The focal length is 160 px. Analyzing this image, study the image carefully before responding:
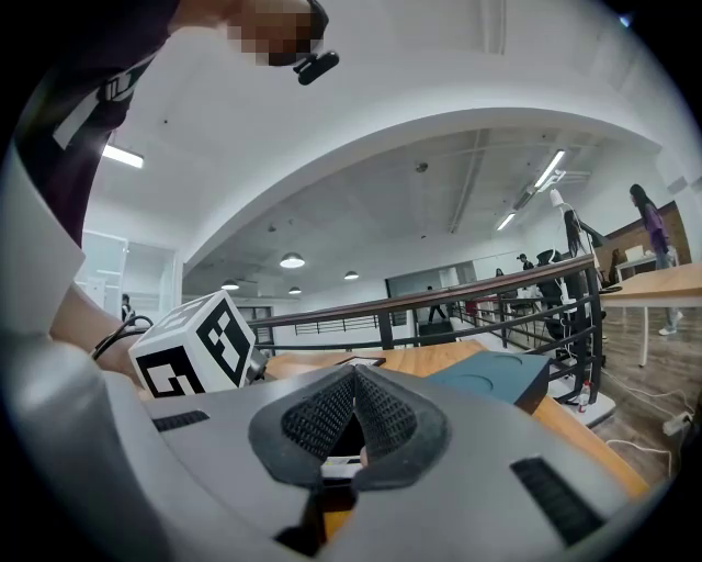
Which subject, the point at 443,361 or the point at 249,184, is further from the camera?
the point at 249,184

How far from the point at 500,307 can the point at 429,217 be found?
12.643 ft

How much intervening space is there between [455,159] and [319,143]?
3.25m

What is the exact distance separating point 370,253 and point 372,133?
5.94 metres

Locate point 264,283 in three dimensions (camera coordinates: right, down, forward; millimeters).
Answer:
(-3941, 174, 6939)

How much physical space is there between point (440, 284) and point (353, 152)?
6686mm

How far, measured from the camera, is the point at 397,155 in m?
2.73

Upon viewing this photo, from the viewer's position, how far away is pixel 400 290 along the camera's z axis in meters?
7.19

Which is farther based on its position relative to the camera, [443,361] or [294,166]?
[294,166]

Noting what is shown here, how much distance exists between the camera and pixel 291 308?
819.4 cm

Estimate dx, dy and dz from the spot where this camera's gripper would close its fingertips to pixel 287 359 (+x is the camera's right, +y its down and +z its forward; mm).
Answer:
(-384, 429, 803)

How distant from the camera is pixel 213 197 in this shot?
89.74 inches

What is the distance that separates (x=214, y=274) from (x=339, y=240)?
511.4 centimetres

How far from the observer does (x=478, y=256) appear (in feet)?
18.59

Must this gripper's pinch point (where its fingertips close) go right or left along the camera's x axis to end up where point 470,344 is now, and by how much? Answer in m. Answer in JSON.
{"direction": "right", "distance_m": 0.533}

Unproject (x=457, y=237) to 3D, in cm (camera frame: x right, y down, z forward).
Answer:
(429.9, -172.6, 600.9)

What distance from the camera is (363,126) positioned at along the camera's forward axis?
116.1 centimetres

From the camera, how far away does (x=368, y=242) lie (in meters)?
6.16

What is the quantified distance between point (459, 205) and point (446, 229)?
5.090ft

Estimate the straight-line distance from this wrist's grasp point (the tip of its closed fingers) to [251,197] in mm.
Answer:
2177

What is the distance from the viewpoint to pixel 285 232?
4.53 m

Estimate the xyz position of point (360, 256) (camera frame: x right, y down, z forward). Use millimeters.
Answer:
(335, -1030, 7173)

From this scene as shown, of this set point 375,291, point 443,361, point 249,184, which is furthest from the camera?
point 375,291

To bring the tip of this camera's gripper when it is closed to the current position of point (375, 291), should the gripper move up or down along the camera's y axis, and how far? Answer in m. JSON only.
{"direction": "down", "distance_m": 0.436}

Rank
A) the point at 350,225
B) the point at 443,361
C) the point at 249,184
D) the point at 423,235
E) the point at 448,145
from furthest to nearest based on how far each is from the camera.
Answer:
1. the point at 423,235
2. the point at 350,225
3. the point at 448,145
4. the point at 249,184
5. the point at 443,361

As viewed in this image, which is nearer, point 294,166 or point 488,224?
point 294,166

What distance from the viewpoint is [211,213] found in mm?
2207
